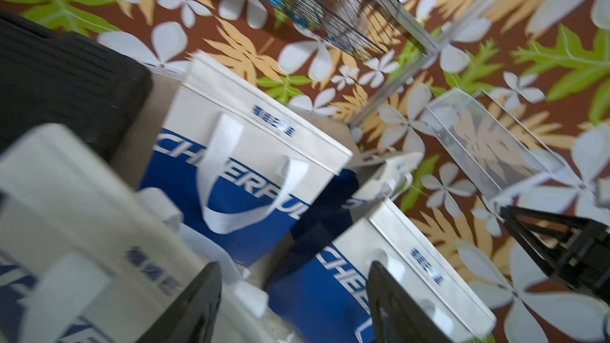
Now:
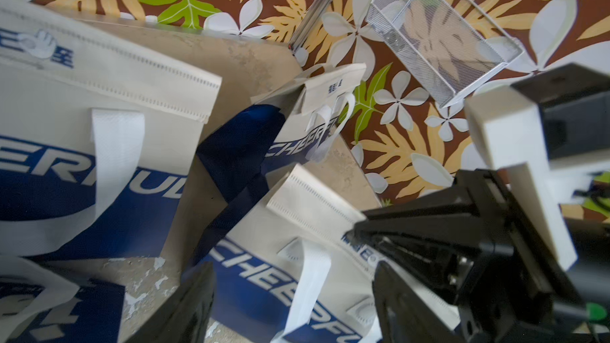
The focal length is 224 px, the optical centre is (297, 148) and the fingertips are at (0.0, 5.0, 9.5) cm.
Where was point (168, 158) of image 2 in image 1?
[306, 191]
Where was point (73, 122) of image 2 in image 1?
[272, 160]
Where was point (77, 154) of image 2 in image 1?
[262, 178]
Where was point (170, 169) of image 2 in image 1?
[303, 198]
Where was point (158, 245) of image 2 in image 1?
[259, 255]
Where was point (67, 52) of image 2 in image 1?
[292, 130]
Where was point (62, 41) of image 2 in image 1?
[292, 125]
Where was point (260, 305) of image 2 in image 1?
[342, 306]
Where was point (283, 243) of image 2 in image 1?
[370, 253]
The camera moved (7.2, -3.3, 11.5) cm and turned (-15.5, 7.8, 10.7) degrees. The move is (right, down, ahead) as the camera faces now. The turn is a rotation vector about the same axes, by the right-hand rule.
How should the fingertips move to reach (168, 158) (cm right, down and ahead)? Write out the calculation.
In image 1: (306, 191)
Lens distortion: small
Without the rotation = (306, 191) rotated by (15.5, -7.8, -10.7) degrees = (278, 131)
Parallax in x = 278 - 168 = 110 px
Pixels from centre = 278 - 297 = -19 px
Depth = (focal length * move right - pixels from centre * move ahead) / parallax = (224 * 7.2 - (-19) * 11.5) / 110 = (1612.8 - (-218.5)) / 110 = 1831.3 / 110 = 16.6 cm
Right of the camera: about -9.5 cm
Down from the camera: about 0.6 cm
Offset = (right, down, depth) - fingertips = (-9.5, 0.6, 16.6) - (0.0, 5.0, 9.5) = (-9.5, -4.4, 7.1) cm
Is that point where the fingertips would close? no
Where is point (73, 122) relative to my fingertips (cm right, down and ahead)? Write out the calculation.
In image 1: (272, 160)
Lens distortion: small
Without the rotation = (272, 160) rotated by (15.5, -7.8, -10.7) degrees = (237, 106)
Parallax in x = 237 - 73 = 164 px
Pixels from centre = 237 - 297 = -60 px
Depth = (focal length * move right - pixels from centre * move ahead) / parallax = (224 * 7.2 - (-60) * 11.5) / 164 = (1612.8 - (-690)) / 164 = 2302.8 / 164 = 14.0 cm
Right of the camera = (x - centre x) * depth / focal length = (73 - 297) * 14.0 / 224 = -14.0 cm
Down from the camera = (y - centre y) * depth / focal length = (122 - 148) * 14.0 / 224 = -1.6 cm
Offset = (right, down, depth) - fingertips = (-14.0, -1.6, 14.0) - (0.0, 5.0, 9.5) = (-14.0, -6.6, 4.5) cm
Is that point where the fingertips would close? no
